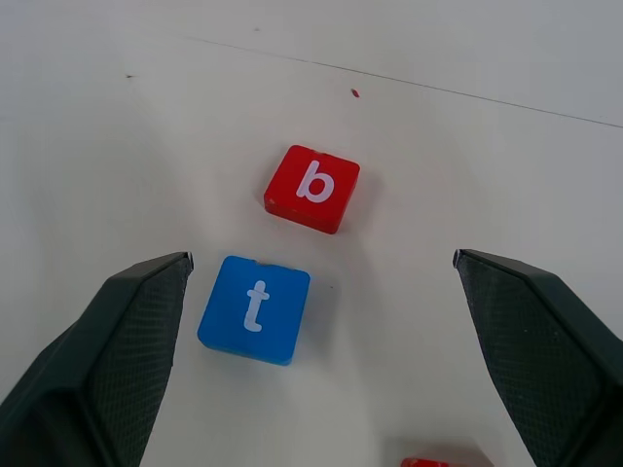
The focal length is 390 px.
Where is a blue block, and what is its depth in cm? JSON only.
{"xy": [256, 304], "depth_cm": 13.2}
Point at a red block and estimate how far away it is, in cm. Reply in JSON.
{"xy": [310, 189], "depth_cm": 15.8}
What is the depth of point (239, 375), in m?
0.134
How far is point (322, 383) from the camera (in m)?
0.134
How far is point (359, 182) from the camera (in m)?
0.178
